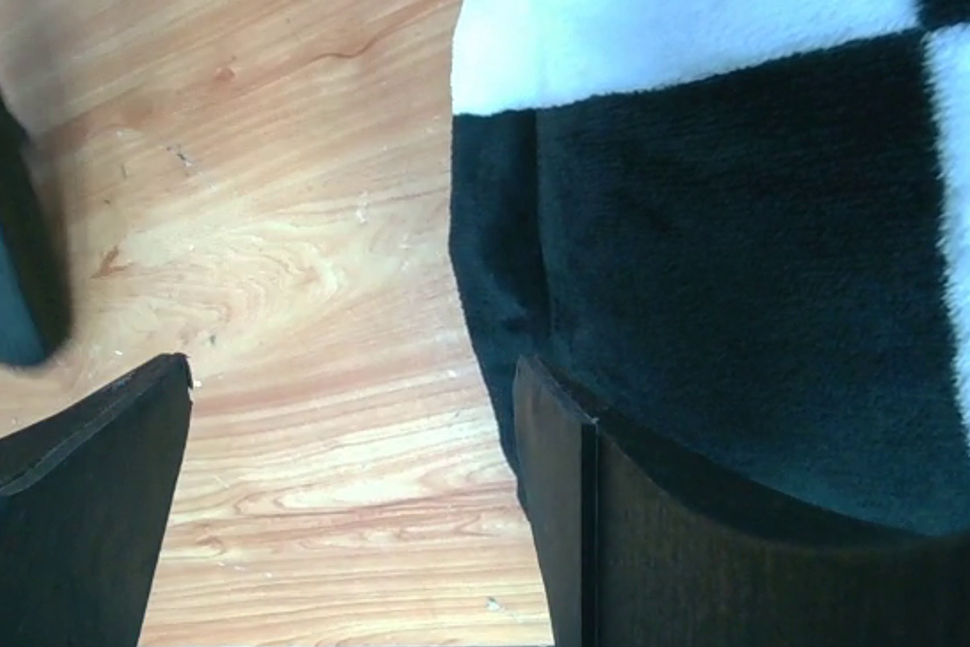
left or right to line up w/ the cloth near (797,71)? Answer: Right
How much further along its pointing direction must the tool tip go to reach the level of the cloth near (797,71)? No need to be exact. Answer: 1 cm
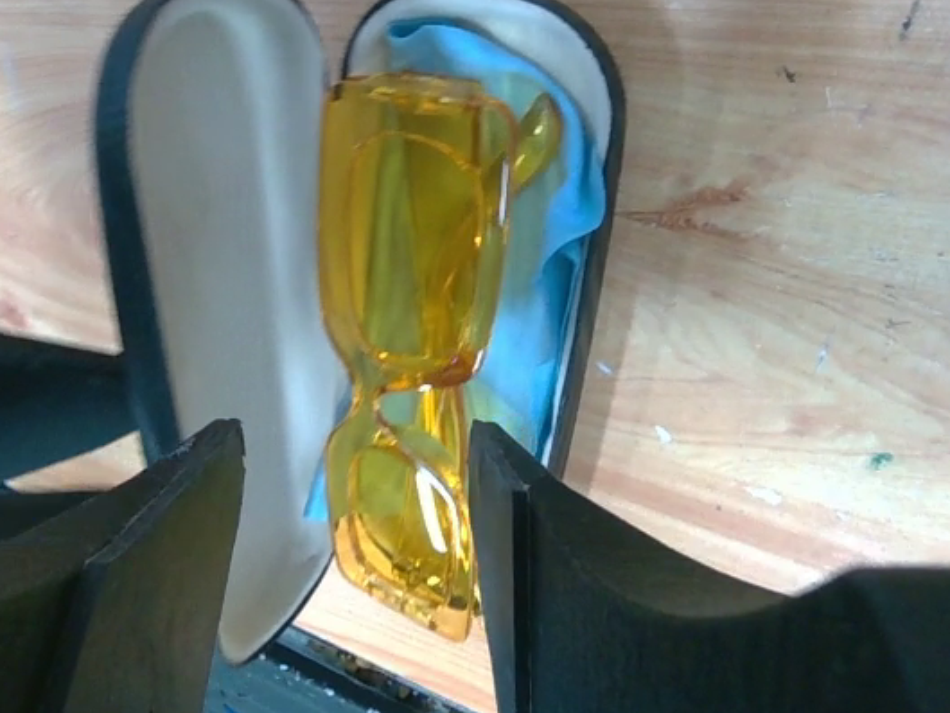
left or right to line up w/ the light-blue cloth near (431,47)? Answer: Right
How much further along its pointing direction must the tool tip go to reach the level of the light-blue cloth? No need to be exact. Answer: 6 cm
